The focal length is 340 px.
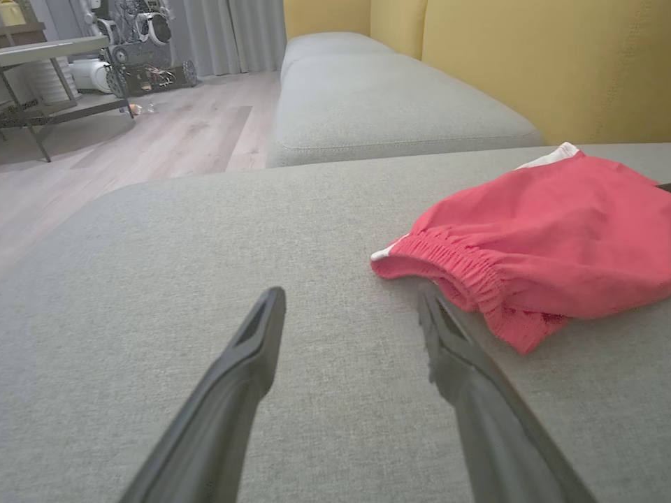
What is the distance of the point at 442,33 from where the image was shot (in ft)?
4.146

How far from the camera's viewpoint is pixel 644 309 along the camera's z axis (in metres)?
0.220

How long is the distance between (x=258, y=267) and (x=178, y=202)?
17.8 cm

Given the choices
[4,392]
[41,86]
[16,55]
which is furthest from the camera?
[41,86]

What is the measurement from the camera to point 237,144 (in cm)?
170.1

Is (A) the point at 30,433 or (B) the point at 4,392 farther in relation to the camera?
(B) the point at 4,392

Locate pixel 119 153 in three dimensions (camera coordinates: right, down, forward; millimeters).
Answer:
(-1034, -471, 1673)

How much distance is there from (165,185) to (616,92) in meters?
0.751

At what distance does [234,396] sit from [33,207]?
162.5 centimetres

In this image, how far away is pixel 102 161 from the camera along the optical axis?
1.603 meters

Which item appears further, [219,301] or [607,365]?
[219,301]

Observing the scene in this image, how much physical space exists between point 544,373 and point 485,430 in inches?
6.51

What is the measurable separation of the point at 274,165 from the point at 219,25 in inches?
128.22

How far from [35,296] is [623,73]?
864mm

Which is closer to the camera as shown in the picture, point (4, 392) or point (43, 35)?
point (4, 392)

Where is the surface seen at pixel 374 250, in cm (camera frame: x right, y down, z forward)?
(3.2, -0.1, 28.4)

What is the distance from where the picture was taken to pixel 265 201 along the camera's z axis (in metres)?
0.374

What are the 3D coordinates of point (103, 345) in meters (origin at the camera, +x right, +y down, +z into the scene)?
(-0.157, 0.064, 0.231)

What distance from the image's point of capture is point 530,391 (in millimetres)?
185

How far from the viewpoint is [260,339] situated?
0.083 m

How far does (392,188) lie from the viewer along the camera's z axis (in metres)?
0.375

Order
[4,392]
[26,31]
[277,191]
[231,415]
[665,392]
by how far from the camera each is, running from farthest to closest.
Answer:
1. [26,31]
2. [277,191]
3. [4,392]
4. [665,392]
5. [231,415]

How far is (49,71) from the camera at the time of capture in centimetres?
250.6
